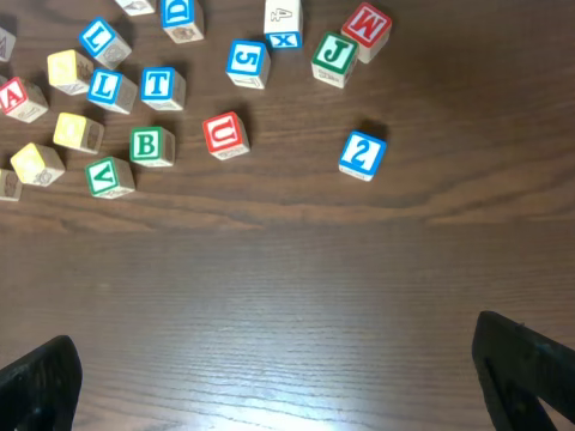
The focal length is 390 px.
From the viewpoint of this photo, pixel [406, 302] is 33.2 centimetres away.
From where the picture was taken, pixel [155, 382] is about 35.7 centimetres away.
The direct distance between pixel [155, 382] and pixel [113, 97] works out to 26.8 centimetres.
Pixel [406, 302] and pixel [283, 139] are 17.7 centimetres apart.
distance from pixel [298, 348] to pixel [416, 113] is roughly 22.8 centimetres
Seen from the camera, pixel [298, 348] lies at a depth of 34.1 centimetres.
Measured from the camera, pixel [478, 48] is 33.6 centimetres away.
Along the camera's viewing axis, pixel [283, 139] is 35.3 centimetres out.
